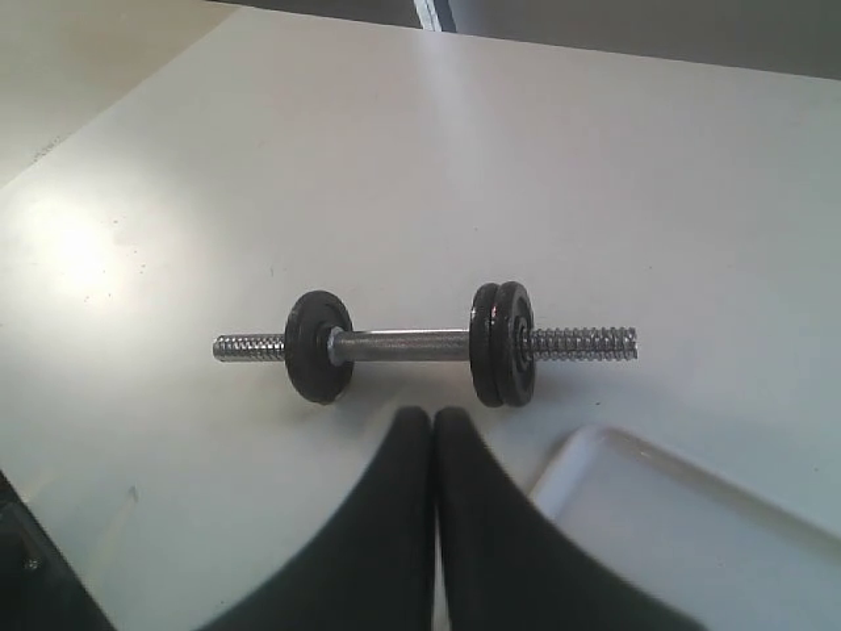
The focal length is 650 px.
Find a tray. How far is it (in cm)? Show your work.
Location: (685, 525)
Opposite edges: (665, 601), (725, 480)
Size in pixels = sqrt((725 - 665)**2 + (601 - 480)**2) = 135 px
Actual size ~ 9.0 cm
Distance from the camera = focal length * actual size / size in pixels = 650 * 9.0 / 135 = 43.3 cm
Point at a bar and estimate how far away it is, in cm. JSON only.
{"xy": [402, 345], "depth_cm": 51.1}
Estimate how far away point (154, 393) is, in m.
0.640
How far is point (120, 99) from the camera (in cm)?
112.3
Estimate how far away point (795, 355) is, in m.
0.485
